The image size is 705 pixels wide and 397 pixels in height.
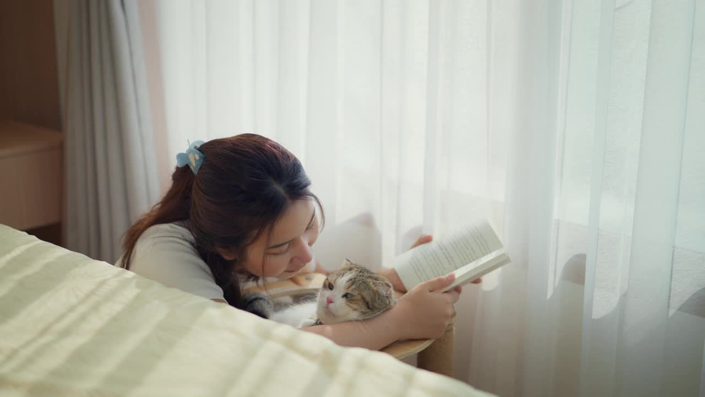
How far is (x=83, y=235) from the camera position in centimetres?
219

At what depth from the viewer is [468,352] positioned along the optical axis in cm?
150

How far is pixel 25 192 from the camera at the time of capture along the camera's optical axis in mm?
2113

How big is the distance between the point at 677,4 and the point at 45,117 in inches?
92.3

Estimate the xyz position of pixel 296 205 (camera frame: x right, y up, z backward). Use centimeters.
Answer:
(-11, -1, -109)

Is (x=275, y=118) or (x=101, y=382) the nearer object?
(x=101, y=382)

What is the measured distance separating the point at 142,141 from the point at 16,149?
44cm

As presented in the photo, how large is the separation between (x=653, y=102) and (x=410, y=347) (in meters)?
0.62

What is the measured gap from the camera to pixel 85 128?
2090 millimetres

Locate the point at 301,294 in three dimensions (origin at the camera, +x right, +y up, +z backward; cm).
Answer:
(-12, -23, -137)

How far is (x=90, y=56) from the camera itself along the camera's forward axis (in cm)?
203

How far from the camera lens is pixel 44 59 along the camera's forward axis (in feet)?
7.80

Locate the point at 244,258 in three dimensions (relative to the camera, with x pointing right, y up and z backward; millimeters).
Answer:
(-206, -116, -1110)

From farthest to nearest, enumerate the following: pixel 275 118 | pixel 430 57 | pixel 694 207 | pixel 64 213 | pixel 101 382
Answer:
pixel 64 213, pixel 275 118, pixel 430 57, pixel 694 207, pixel 101 382

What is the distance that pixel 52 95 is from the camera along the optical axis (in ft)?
7.89

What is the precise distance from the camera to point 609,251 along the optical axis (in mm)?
1154

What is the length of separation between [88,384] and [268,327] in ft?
0.72

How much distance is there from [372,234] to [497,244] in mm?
577

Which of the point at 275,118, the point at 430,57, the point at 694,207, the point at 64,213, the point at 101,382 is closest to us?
the point at 101,382

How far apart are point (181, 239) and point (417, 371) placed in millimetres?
639

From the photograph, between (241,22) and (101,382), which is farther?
(241,22)

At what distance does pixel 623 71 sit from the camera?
1.08 m

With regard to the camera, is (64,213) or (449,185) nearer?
(449,185)
